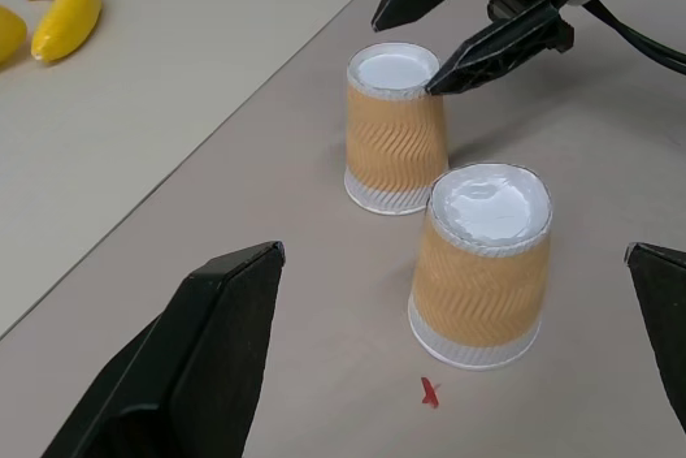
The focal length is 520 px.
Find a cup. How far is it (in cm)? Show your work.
Position in the image: (398, 145)
Endpoints: (396, 43), (396, 214)
Apparent size = 214 - 43 = 171 px
Actual size ~ 10.0 cm
Depth = focal length * actual size / apparent size = 520 * 10.0 / 171 = 30.4 cm
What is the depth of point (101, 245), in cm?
30.7
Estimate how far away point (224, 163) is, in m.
0.353
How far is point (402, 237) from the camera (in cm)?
30.7
